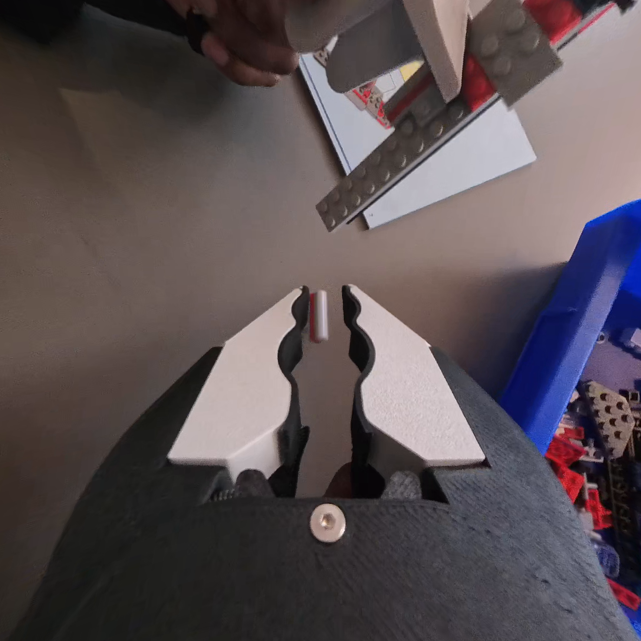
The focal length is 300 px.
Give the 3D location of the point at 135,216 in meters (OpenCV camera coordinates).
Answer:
(-0.122, -0.069, 0.201)

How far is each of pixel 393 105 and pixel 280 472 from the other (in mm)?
205

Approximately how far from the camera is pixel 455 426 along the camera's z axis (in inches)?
2.80

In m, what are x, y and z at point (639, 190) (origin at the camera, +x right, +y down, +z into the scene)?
(0.223, -0.091, 0.200)

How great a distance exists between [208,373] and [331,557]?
56 millimetres

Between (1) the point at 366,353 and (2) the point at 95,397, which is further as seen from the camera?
(2) the point at 95,397

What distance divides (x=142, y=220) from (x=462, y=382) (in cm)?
21.4

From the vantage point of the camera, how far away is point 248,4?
0.135 meters

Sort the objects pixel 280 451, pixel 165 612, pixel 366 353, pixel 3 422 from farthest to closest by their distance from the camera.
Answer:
pixel 3 422, pixel 366 353, pixel 280 451, pixel 165 612

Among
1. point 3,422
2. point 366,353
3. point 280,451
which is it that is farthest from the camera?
point 3,422

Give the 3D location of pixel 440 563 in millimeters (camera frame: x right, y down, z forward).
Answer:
(19, 38, 46)

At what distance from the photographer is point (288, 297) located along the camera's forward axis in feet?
0.405

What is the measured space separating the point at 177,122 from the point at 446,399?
0.779 feet

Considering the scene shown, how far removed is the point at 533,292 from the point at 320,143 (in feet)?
0.582

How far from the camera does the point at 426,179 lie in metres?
0.200

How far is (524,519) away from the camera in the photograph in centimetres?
5.5

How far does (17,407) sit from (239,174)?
8.14 inches

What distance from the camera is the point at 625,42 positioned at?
8.02 inches

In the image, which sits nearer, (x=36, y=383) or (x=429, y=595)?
(x=429, y=595)

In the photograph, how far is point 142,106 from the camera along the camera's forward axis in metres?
0.204

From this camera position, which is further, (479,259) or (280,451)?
(479,259)

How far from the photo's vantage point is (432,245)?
200mm

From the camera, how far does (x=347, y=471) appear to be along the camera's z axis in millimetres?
195
